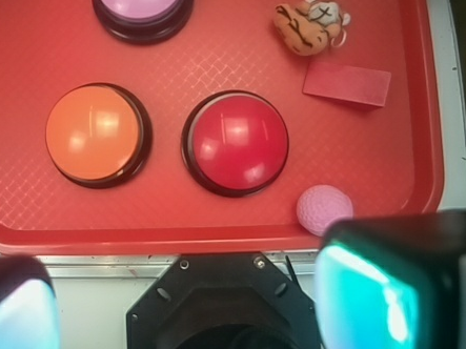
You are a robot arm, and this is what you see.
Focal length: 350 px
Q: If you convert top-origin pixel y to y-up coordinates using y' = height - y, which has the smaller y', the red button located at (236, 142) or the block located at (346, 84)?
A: the red button
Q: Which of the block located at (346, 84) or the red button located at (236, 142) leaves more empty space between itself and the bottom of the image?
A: the block
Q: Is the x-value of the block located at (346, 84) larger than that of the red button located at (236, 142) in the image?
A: yes
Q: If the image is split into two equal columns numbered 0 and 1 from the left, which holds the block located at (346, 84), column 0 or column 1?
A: column 1
